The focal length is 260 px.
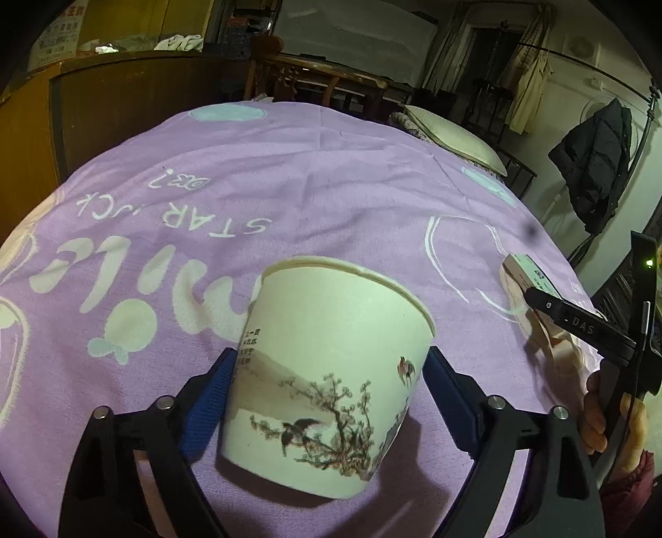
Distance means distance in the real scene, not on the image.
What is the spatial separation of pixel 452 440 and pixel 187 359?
138 millimetres

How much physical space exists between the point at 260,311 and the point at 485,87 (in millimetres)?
2255

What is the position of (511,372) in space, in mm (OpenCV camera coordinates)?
(129, 66, 143)

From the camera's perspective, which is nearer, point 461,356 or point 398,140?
point 461,356

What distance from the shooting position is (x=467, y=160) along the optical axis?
3.751ft

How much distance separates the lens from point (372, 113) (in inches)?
60.87

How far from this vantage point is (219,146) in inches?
9.16

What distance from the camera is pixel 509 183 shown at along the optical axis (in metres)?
1.328

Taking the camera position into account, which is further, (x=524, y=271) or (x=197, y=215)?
(x=524, y=271)

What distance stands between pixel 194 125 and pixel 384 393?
42.5 cm

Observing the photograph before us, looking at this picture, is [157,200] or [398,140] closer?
[157,200]

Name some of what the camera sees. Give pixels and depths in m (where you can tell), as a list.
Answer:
- purple bed cover [290,186]: 0.216 m
- box [534,273]: 0.212 m
- long wooden cabinet [124,95]
- dark jacket [596,166]
- white paper cup [339,323]: 0.084 m

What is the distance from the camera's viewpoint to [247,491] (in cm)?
7.1

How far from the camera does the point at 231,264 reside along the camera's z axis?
14.3cm

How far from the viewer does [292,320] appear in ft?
0.284

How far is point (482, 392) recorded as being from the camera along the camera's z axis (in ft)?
0.239

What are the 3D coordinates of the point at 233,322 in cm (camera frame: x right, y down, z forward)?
(-4.9, 2.1, 11.9)

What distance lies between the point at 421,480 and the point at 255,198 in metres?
0.218
